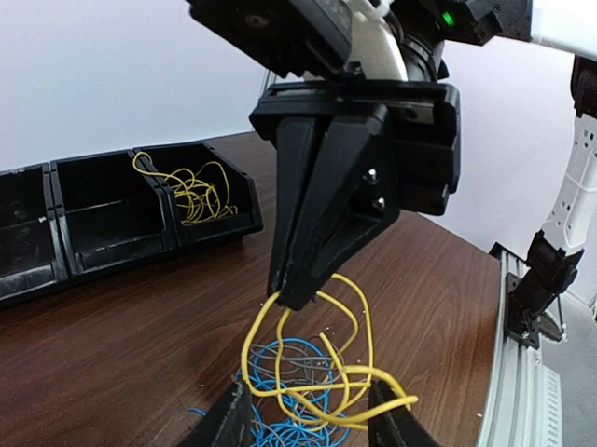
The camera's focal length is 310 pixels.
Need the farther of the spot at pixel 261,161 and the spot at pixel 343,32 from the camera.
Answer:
the spot at pixel 261,161
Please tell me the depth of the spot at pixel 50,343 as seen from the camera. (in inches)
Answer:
8.2in
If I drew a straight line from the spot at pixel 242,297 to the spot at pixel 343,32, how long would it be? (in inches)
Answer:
11.7in
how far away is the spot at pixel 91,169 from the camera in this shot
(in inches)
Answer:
13.6in
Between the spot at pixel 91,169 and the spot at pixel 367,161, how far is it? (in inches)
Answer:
15.3in
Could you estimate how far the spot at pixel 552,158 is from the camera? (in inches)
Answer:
20.0in
